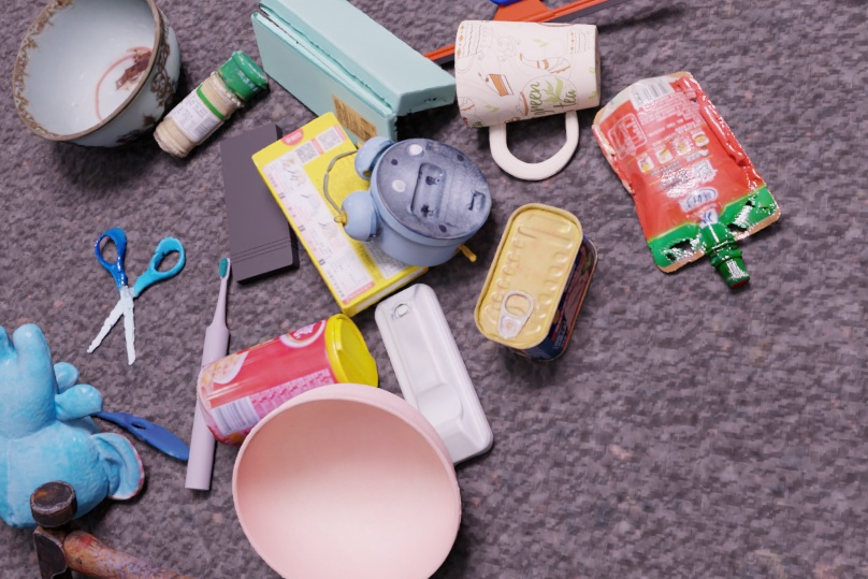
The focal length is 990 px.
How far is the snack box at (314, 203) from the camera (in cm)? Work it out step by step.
Edge pixels: (291, 132), (388, 296)
Real size across the line of sight ≈ 14.9 cm
Size in the image = √((388 - 291)² + (296 - 132)²) = 191 px
Depth = focal length × real size / size in the image = 990 × 14.9 / 191 = 77.2 cm
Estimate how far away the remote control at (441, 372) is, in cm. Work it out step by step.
Edge pixels: (397, 292), (466, 460)
Real size across the line of sight ≈ 13.2 cm
Size in the image = √((466 - 397)² + (460 - 292)²) = 182 px
Depth = focal length × real size / size in the image = 990 × 13.2 / 182 = 71.8 cm
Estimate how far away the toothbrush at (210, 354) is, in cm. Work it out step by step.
Edge pixels: (229, 257), (196, 491)
Real size across the line of sight ≈ 19.0 cm
Size in the image = √((229 - 196)² + (491 - 257)²) = 236 px
Depth = focal length × real size / size in the image = 990 × 19.0 / 236 = 79.7 cm
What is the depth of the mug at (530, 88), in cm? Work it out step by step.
Edge pixels: (527, 22), (527, 181)
Real size across the line of sight ≈ 11.8 cm
Size in the image = 181 - 22 = 159 px
Depth = focal length × real size / size in the image = 990 × 11.8 / 159 = 73.5 cm
